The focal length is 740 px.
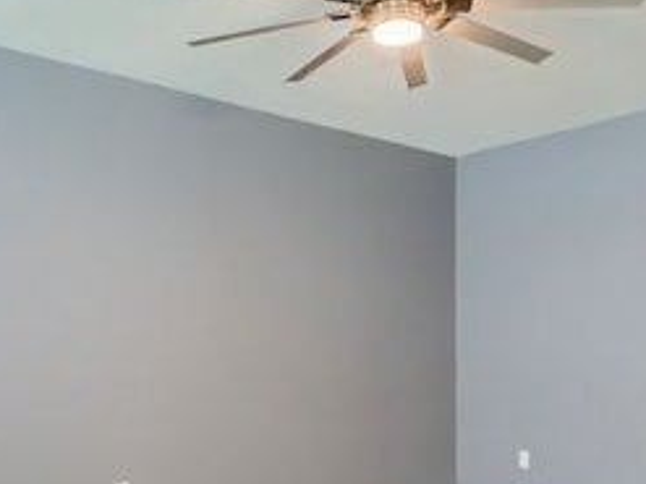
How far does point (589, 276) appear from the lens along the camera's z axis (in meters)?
4.90

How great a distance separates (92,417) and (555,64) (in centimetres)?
301

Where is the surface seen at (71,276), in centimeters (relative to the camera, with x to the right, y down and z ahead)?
(-130, 20, 386)

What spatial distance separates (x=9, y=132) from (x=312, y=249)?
1.95 meters

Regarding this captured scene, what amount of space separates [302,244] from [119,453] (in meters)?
1.77

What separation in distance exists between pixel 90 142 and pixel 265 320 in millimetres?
1439

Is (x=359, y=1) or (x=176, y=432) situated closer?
(x=359, y=1)

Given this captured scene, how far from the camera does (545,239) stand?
5.19 meters

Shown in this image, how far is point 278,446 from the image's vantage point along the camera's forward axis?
452cm

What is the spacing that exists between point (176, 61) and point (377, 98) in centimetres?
121

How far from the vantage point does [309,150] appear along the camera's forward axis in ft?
16.4

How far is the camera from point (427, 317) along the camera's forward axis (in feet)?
18.0

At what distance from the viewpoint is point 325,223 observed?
5.00 m

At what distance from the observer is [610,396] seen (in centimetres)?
467

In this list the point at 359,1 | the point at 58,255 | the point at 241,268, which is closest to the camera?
the point at 359,1

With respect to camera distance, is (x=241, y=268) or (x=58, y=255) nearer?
(x=58, y=255)

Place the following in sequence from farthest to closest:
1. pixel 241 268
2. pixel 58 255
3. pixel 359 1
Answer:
pixel 241 268, pixel 58 255, pixel 359 1

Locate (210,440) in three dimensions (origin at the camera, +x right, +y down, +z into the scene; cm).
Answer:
(-66, 118, 422)

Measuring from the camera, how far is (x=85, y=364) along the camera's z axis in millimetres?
3827

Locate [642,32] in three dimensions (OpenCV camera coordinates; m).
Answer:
(1.46, -0.93, 3.59)

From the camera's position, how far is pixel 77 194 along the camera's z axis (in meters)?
3.94

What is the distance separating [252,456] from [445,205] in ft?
8.20
